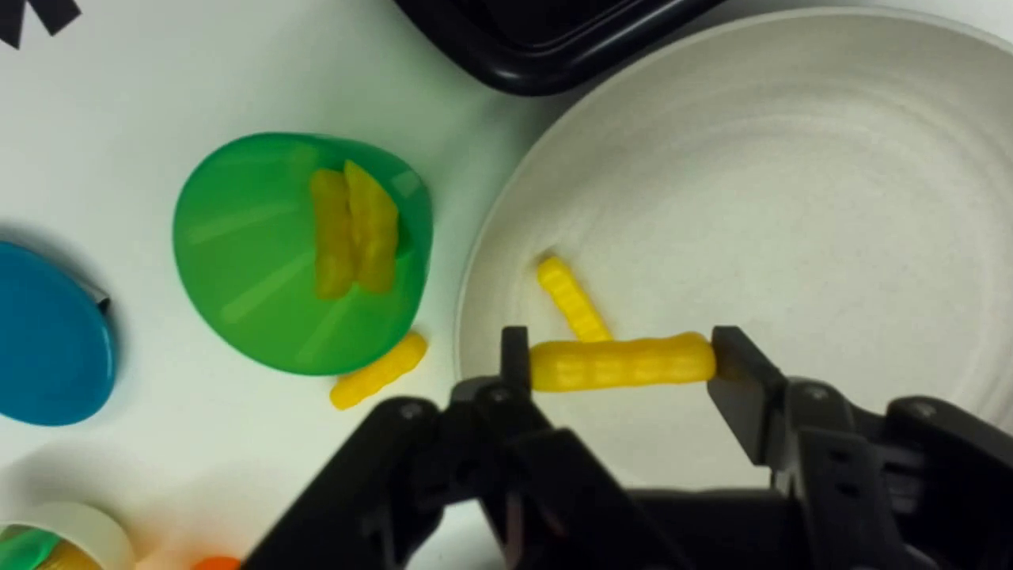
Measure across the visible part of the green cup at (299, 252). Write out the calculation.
Real span ≈ 7.7 cm
Endpoints: (173, 234), (426, 271)
Span in pixels = sqrt((426 - 173)^2 + (271 - 234)^2) = 256 px
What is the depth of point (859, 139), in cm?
22.2
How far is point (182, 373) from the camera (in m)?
0.288
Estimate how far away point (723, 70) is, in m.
0.204
